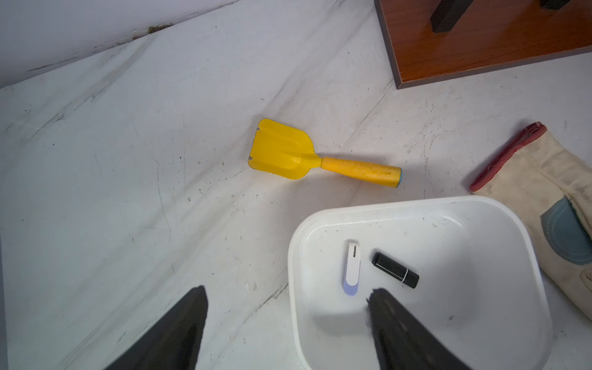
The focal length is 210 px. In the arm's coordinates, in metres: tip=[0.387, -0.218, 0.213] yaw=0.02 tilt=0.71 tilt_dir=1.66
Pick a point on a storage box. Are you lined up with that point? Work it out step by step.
Storage box: pixel (291, 275)
Spot straight below the gripper: (300, 258)
Gap right in the image: about -0.008 m
Gap up in the image: about -0.011 m
Image right, in the arm's axes = (cos(yaw), sin(yaw)) = (cos(0.02), sin(0.02)) = (1.000, 0.020)
Image up, in the arm's axes = (-sin(yaw), cos(yaw)) = (-0.020, 1.000)
Move = gap right * image right + gap up * image up = -0.008 * (1.000, 0.020) + (-0.011) * (-0.020, 1.000) = (-0.008, -0.011) m
New position = tip + move = (0.387, -0.218) + (-0.008, -0.011) = (0.379, -0.229) m
Distance to move = sqrt((-0.008)^2 + (-0.011)^2) = 0.014 m
Lined up (within 0.02 m)? 0.014 < 0.02, so yes
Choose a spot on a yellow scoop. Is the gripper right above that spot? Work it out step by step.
Yellow scoop: pixel (288, 154)
Spot straight below the gripper: (300, 258)
Gap right in the image: about -0.014 m
Gap up in the image: about 0.131 m
Image right, in the arm's axes = (cos(yaw), sin(yaw)) = (cos(0.02), sin(0.02)) = (1.000, 0.020)
Image up, in the arm's axes = (-sin(yaw), cos(yaw)) = (-0.020, 1.000)
Move = gap right * image right + gap up * image up = -0.014 * (1.000, 0.020) + 0.131 * (-0.020, 1.000) = (-0.017, 0.131) m
New position = tip + move = (0.387, -0.218) + (-0.017, 0.131) = (0.370, -0.087) m
Distance to move = sqrt((-0.017)^2 + 0.131^2) = 0.132 m
Lined up (within 0.02 m)? 0.132 >= 0.02, so no
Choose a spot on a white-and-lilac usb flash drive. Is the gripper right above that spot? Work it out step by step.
White-and-lilac usb flash drive: pixel (352, 267)
Spot straight below the gripper: (300, 258)
Gap right in the image: about 0.067 m
Gap up in the image: about -0.010 m
Image right, in the arm's axes = (cos(yaw), sin(yaw)) = (cos(0.02), sin(0.02)) = (1.000, 0.020)
Image up, in the arm's axes = (-sin(yaw), cos(yaw)) = (-0.020, 1.000)
Move = gap right * image right + gap up * image up = 0.067 * (1.000, 0.020) + (-0.010) * (-0.020, 1.000) = (0.067, -0.009) m
New position = tip + move = (0.387, -0.218) + (0.067, -0.009) = (0.454, -0.227) m
Distance to move = sqrt(0.067^2 + (-0.009)^2) = 0.068 m
Lined up (within 0.02 m)? 0.068 >= 0.02, so no
